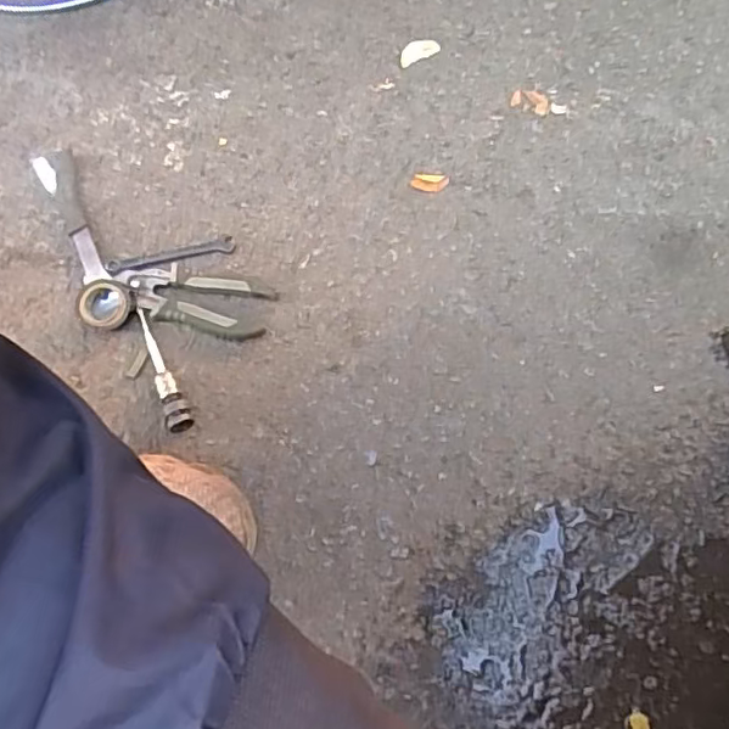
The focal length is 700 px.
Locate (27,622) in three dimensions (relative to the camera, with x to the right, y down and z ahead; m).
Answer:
(-0.096, 0.073, 0.207)

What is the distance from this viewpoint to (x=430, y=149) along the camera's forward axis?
678 mm

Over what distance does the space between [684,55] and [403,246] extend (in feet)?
1.202

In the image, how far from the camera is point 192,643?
8.18 inches

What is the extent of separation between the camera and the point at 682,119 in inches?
26.54

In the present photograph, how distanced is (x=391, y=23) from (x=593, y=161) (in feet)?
0.883

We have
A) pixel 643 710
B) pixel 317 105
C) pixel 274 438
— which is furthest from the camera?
pixel 317 105

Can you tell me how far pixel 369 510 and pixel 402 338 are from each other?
0.148 m

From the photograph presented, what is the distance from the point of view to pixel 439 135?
2.238 feet

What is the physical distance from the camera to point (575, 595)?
0.541 meters

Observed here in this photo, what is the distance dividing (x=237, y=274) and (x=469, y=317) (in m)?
0.214

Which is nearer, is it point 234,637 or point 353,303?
point 234,637

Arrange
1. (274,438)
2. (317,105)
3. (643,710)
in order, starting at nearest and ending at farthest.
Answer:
(643,710) < (274,438) < (317,105)

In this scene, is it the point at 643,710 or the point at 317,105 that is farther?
the point at 317,105

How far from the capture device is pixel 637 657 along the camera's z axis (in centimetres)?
52.2

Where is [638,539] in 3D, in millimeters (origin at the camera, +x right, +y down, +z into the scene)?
(209, 132, 551)

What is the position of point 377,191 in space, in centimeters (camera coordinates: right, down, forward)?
(1.3, -16.8, 66.8)

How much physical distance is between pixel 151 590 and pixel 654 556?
0.443 meters

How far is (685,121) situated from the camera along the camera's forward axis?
0.672m

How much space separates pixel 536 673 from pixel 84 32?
75.2 centimetres

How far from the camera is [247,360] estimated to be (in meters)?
0.614

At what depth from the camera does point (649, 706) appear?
51.2 centimetres

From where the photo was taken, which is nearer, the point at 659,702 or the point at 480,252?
the point at 659,702
